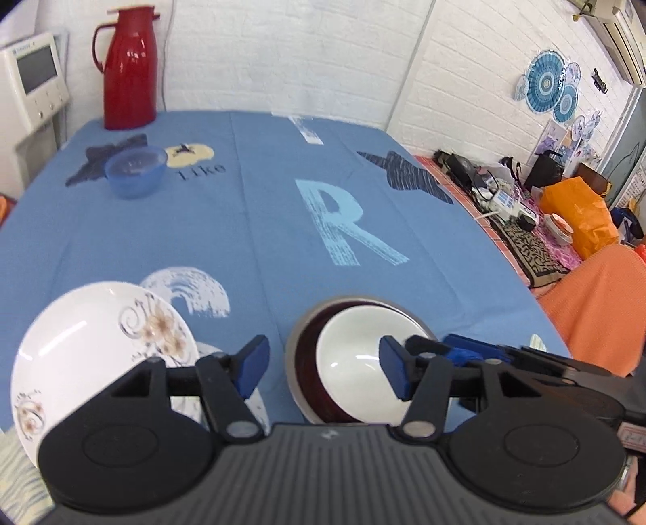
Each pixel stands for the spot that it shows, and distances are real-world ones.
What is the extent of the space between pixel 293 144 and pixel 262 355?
58.0 cm

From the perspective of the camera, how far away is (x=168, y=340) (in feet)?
0.692

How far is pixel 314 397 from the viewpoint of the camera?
0.672 feet

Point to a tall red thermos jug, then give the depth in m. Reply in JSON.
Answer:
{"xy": [127, 69], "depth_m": 0.429}

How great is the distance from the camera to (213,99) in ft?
2.169

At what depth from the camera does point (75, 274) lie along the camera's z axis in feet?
0.821

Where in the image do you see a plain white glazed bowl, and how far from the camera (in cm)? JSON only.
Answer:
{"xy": [351, 355], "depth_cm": 26.7}

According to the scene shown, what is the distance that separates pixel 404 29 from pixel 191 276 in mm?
860

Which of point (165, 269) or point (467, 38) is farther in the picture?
point (467, 38)

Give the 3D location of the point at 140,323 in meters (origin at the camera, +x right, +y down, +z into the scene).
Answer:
(-0.165, 0.046, 0.216)

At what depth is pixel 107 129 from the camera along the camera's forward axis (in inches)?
19.68

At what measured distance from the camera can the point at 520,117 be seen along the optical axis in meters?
0.998

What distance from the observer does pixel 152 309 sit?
216 mm

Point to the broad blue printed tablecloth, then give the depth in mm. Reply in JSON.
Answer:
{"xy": [263, 226], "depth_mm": 393}

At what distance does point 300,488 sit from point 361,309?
0.223m

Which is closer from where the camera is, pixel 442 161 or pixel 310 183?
pixel 310 183

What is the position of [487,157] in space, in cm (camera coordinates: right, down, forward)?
(66.7, -48.4, 112.4)

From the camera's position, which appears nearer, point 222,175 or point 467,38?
point 222,175

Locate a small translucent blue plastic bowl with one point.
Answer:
[135,170]

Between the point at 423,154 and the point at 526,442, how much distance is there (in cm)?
111.9

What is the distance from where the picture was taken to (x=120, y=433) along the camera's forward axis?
0.048 meters
